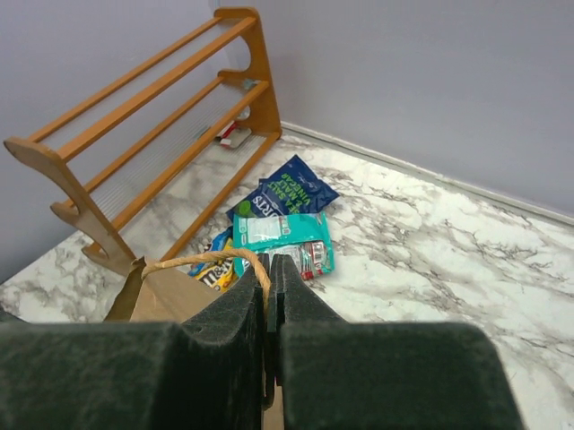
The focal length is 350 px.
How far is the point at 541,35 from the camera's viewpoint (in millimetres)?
476

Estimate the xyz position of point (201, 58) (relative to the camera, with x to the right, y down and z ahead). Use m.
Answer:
(-0.145, -0.263, 0.583)

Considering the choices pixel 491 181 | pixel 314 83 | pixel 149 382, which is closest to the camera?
pixel 149 382

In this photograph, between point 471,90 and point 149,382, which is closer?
point 149,382

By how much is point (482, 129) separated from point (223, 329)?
0.668 metres

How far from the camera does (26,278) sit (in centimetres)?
70.8

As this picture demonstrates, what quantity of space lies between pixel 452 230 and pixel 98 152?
75.5 centimetres

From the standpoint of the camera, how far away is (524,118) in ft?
1.825

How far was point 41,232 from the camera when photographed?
2.517ft

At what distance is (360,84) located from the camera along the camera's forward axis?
71.8cm

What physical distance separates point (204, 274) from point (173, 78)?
1.052ft

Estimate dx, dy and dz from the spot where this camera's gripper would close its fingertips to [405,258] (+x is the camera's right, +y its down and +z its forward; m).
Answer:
(0.204, 0.052, 0.445)

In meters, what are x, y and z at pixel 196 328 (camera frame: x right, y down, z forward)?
(-0.019, 0.023, 0.074)

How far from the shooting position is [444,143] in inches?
26.70

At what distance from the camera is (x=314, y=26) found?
70.4 cm

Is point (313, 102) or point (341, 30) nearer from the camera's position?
point (341, 30)

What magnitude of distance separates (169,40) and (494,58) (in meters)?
0.668

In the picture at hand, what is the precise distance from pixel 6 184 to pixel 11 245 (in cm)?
13.8

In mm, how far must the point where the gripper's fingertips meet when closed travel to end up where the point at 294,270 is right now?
32

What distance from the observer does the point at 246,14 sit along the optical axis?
69.0cm

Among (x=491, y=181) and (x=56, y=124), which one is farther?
(x=491, y=181)

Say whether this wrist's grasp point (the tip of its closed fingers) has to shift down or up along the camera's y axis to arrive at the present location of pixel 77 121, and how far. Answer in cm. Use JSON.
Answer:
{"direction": "up", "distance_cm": 15.7}

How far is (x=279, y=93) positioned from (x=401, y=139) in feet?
1.108

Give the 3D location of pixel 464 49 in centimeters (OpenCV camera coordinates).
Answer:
(27.6, -26.3, 55.0)

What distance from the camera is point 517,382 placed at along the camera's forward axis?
44.1 centimetres

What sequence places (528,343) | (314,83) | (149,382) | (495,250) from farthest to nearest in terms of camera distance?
(314,83)
(495,250)
(528,343)
(149,382)

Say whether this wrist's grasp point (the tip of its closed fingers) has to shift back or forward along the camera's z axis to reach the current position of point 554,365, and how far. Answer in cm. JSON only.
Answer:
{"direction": "forward", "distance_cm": 29.7}
